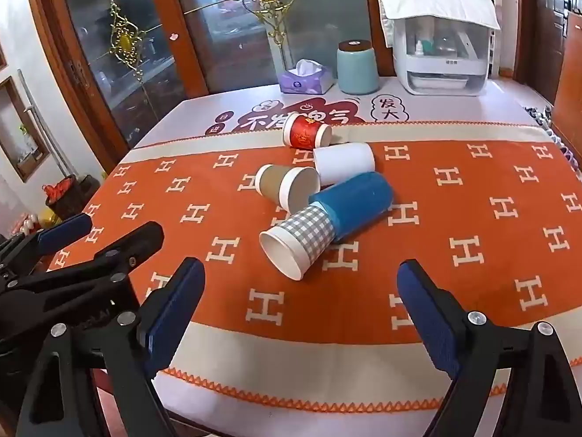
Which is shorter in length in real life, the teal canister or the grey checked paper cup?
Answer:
The grey checked paper cup.
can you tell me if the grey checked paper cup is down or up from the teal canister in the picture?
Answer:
Down.
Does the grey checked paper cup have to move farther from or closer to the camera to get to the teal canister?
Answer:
Farther.
